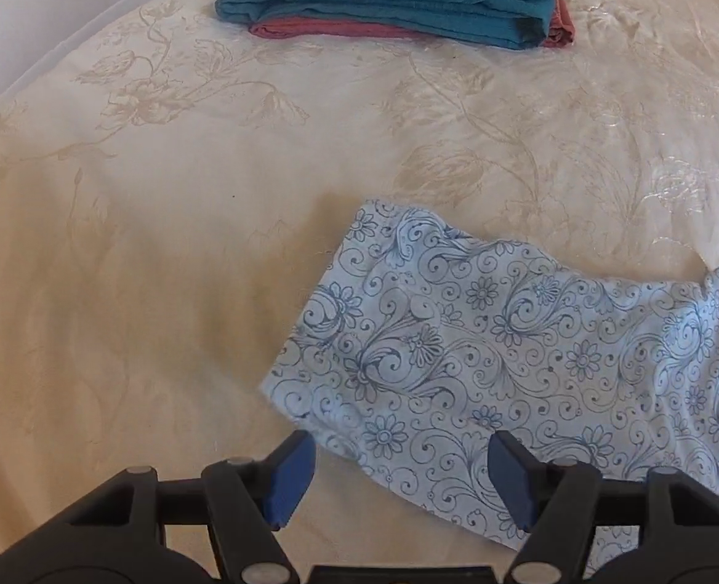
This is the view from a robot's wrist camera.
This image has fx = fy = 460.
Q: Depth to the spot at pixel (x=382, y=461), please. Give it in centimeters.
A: 19.4 cm
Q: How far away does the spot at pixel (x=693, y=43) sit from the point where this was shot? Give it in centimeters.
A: 38.7 cm
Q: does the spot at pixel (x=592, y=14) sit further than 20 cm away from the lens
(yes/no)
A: yes
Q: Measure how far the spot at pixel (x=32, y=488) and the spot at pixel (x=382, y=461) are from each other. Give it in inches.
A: 7.6 in
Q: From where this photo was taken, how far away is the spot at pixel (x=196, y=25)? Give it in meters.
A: 0.384 m
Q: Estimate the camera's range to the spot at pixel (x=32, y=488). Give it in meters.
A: 0.185 m
